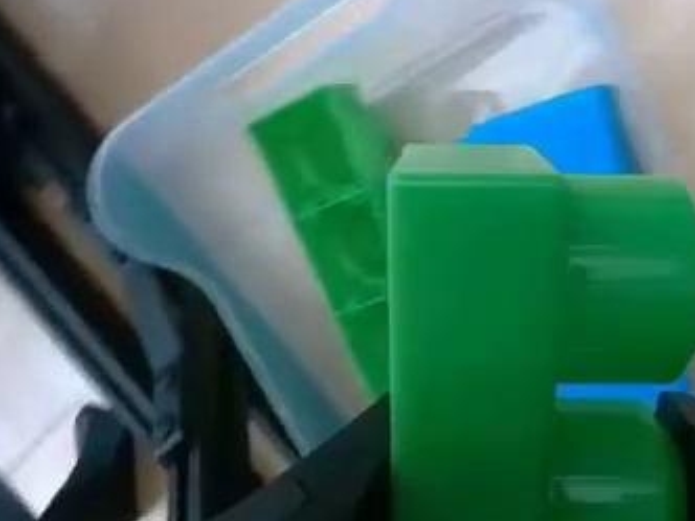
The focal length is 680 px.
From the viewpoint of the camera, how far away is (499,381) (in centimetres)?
7.4

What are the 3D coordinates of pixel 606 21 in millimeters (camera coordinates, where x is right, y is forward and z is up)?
(79, 203, 74)

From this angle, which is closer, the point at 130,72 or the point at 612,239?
the point at 612,239

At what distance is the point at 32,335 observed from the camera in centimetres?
34.3

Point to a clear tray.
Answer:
(202, 153)

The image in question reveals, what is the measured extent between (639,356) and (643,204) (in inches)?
0.71

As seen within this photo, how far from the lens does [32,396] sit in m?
0.356

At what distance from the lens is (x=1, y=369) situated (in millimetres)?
360

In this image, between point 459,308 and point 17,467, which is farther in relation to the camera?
point 17,467

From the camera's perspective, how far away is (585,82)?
0.687ft

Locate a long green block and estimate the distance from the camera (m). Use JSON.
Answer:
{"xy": [534, 404], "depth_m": 0.074}

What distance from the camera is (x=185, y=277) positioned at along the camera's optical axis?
10.96 inches

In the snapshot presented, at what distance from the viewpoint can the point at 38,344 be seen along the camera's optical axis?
34.3 cm

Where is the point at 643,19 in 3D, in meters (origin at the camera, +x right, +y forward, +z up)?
(0.090, 0.198, 0.073)

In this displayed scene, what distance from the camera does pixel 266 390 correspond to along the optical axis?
275 millimetres

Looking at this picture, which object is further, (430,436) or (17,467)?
(17,467)

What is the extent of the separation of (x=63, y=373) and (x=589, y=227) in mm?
317

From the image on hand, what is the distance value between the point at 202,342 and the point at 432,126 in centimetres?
11.8

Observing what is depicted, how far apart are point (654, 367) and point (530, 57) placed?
16.0cm
